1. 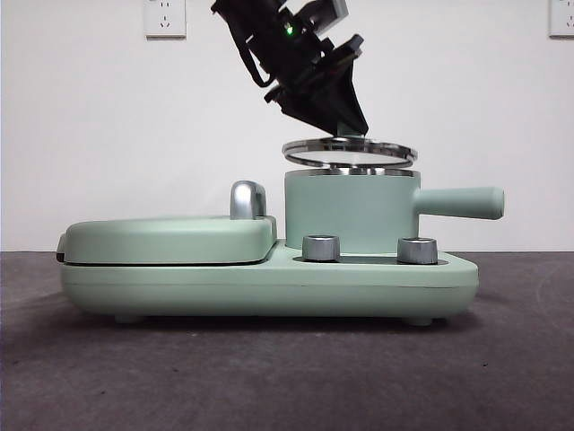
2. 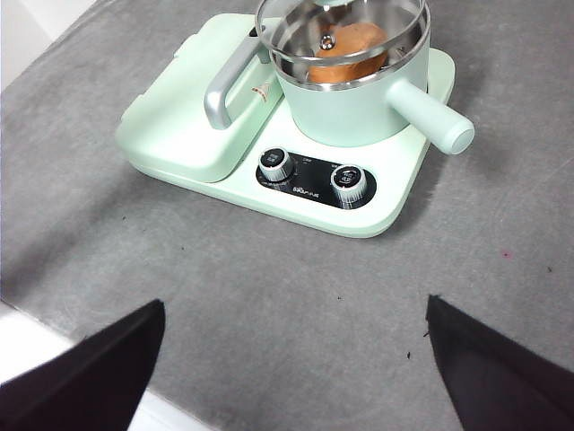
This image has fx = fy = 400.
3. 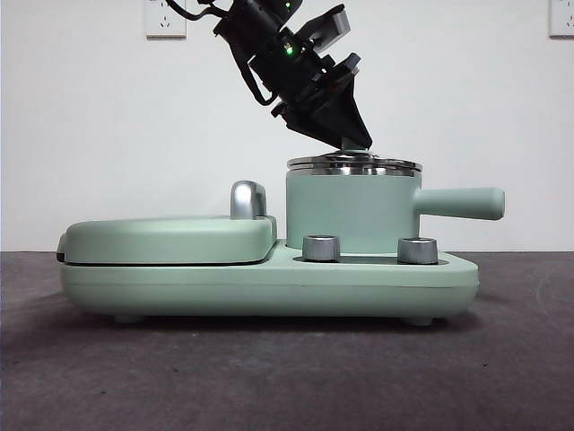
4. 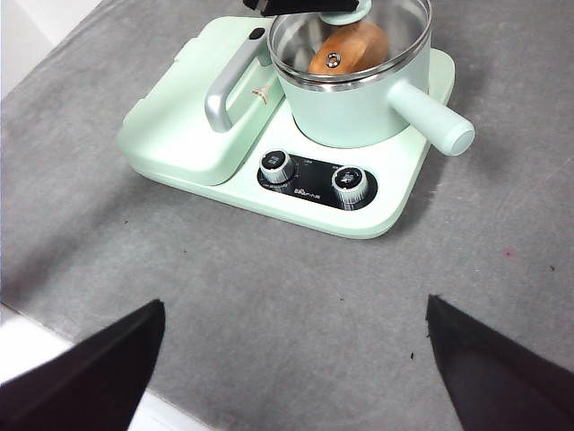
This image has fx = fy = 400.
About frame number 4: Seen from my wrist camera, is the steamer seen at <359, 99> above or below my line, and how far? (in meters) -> Up: 0.036 m
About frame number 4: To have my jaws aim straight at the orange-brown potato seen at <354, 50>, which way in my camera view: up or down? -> Up
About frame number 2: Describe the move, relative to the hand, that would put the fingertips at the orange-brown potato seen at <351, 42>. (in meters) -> Right: 0.054 m, then up: 0.085 m, then forward: 0.312 m
